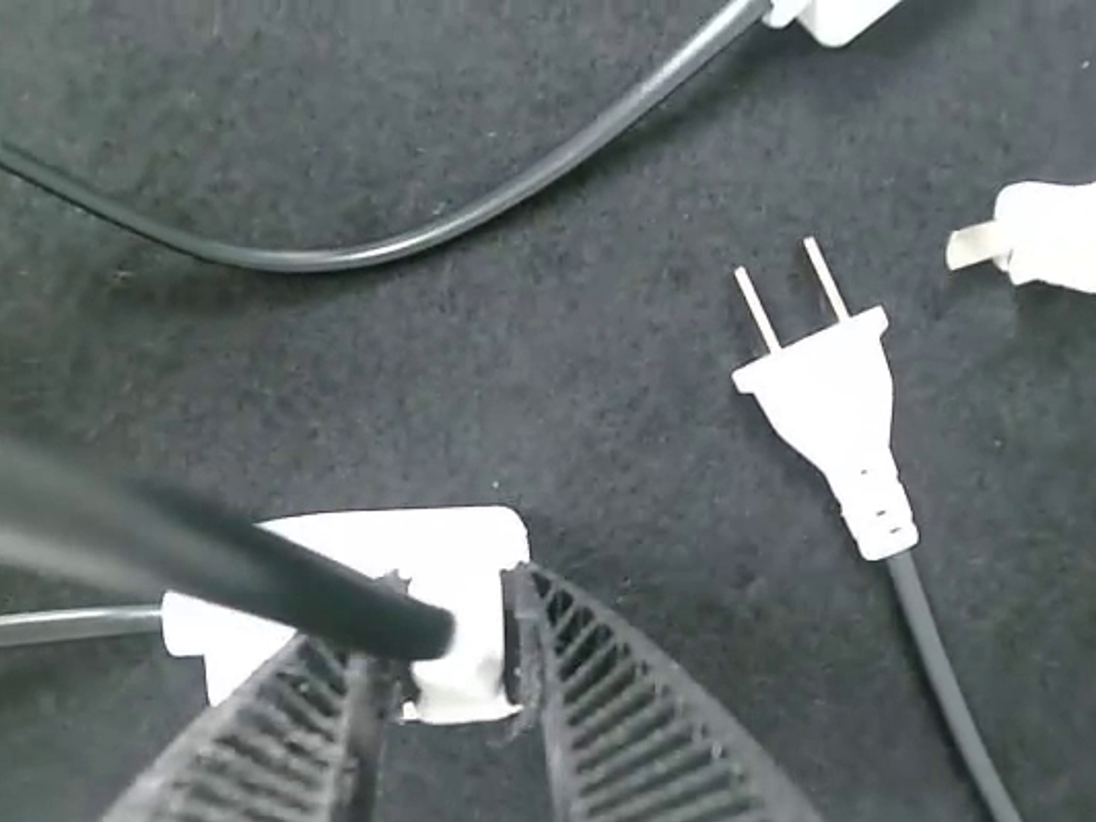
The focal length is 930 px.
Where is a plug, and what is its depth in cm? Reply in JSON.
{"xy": [823, 390], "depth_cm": 15.6}
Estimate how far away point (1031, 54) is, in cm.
16.1
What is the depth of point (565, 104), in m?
0.159
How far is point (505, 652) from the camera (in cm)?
12.4
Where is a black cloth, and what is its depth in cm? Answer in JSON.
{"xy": [538, 369], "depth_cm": 16.0}
